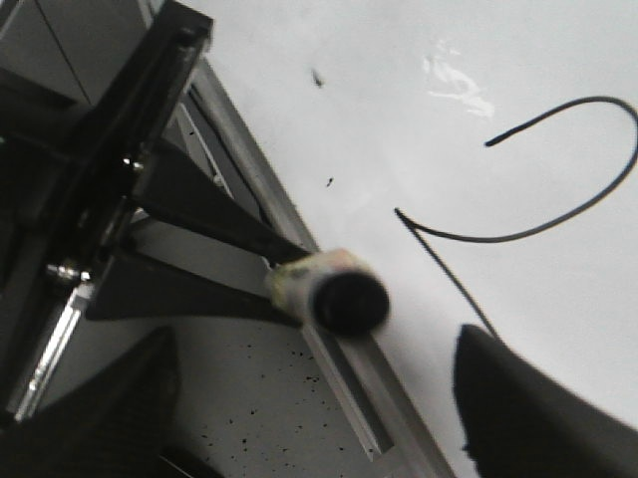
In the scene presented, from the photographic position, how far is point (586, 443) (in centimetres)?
6.9

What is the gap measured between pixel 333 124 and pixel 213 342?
993mm

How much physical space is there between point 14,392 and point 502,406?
13.8 cm

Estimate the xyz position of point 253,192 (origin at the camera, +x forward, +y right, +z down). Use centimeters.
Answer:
(32.5, -4.6, -2.4)

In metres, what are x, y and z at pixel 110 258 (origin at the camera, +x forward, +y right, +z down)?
(0.151, -0.066, 0.009)

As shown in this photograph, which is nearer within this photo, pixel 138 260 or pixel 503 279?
pixel 138 260

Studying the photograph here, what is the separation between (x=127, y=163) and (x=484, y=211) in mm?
154

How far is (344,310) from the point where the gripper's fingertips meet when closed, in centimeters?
1.7

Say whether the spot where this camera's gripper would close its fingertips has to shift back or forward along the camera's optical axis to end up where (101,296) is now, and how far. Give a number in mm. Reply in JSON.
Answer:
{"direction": "forward", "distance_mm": 32}

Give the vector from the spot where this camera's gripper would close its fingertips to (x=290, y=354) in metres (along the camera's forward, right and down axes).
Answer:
(0.981, -0.074, 0.251)

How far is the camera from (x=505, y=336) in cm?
21.8

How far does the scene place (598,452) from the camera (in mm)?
66

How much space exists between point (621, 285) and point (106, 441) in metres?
0.187

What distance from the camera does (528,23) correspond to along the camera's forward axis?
21.7cm

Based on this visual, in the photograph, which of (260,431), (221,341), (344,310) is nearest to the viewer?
(344,310)

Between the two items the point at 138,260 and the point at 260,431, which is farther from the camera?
the point at 260,431

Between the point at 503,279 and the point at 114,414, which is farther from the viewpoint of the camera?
the point at 503,279

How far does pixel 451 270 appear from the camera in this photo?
0.236m

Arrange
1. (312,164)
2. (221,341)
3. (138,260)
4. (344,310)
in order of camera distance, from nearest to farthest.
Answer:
(344,310)
(138,260)
(312,164)
(221,341)

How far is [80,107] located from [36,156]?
0.024 m

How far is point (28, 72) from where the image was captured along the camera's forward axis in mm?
910

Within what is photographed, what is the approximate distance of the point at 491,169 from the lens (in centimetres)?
22.5

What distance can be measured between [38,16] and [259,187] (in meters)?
0.738

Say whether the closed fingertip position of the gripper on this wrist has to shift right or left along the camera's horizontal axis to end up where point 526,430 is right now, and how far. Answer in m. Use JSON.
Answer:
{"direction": "right", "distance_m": 0.033}

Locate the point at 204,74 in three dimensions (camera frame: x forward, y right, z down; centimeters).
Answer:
(37.1, -8.9, -11.7)

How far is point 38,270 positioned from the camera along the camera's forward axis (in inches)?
5.44

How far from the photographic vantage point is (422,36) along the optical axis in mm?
252
